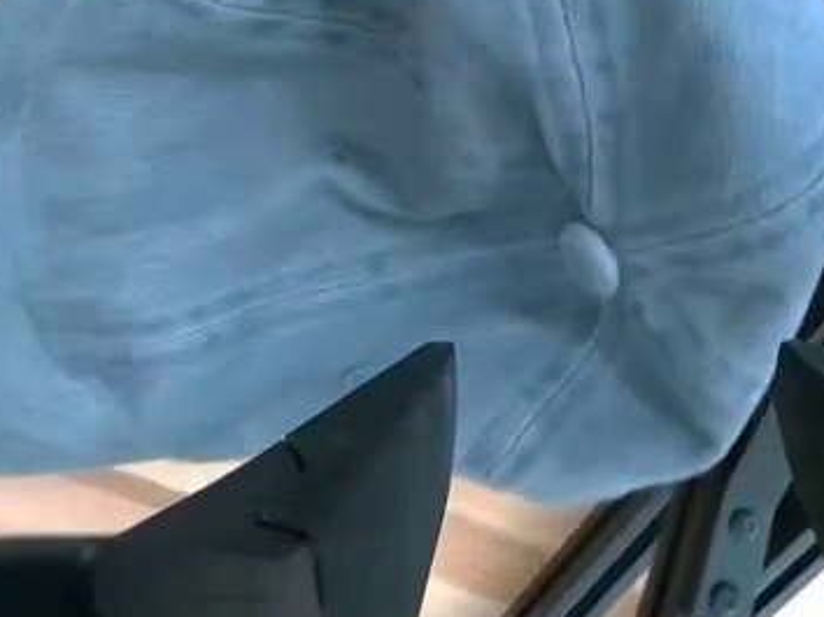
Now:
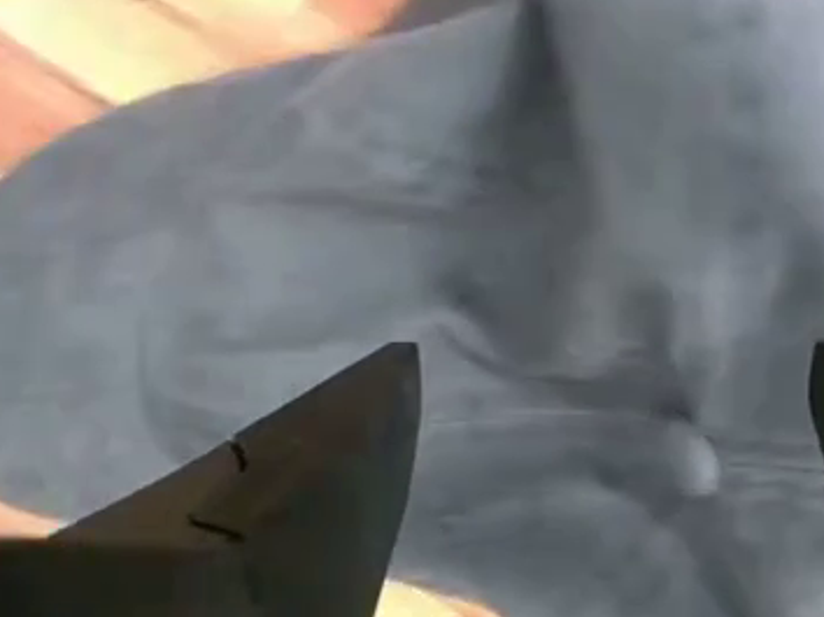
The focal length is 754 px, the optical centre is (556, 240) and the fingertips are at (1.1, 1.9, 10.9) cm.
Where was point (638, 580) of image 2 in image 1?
[562, 393]
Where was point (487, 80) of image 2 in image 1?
out of view
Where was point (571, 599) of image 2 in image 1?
[500, 422]
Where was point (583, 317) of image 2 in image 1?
[456, 131]
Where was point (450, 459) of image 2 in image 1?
[359, 319]
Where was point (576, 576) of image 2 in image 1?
[504, 405]
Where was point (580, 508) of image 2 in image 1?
[501, 339]
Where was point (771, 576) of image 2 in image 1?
[688, 358]
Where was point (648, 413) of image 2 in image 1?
[547, 233]
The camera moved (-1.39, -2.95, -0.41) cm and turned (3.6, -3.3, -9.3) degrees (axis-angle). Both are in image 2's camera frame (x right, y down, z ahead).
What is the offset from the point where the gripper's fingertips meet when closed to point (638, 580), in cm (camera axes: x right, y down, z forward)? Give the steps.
Same point in image 1: (562, 393)
Lens distortion: small
Without the rotation = (562, 393) rotated by (-3.6, 3.3, 9.3) degrees = (577, 446)
Disparity in y = 446 - 580 = -134 px
Pixels from centre = 446 - 240 = 206 px
Depth = (focal length * move down - pixels from centre * move ahead) / disparity = (754 * (-2.95) - 206 * (-0.41)) / (-134) = (-2224.3 - (-84.46)) / (-134) = -2139.84 / (-134) = 16.0 cm
Right of the camera = (x - centre x) * depth / focal length = (638 - 556) * 16.0 / 754 = 1.7 cm
Down from the camera = (y - centre y) * depth / focal length = (580 - 240) * 16.0 / 754 = 7.2 cm
Offset = (right, down, depth) - fingertips = (1.7, 7.2, 16.0) - (1.1, 1.9, 10.9) = (0.6, 5.3, 5.1) cm
Between the fingers? no
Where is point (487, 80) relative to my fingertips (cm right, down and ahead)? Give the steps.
Same point in image 1: out of view, so can't triangulate
Estimated depth ≈ 14.8 cm
Right of the camera = (x - centre x) * depth / focal length = (487 - 556) * 14.8 / 754 = -1.4 cm
Down from the camera = (y - centre y) * depth / focal length = (80 - 240) * 14.8 / 754 = -3.1 cm
Offset = (right, down, depth) - fingertips = (-1.4, -3.1, 14.8) - (1.1, 1.9, 10.9) = (-2.5, -5.0, 3.9) cm
Between the fingers? no
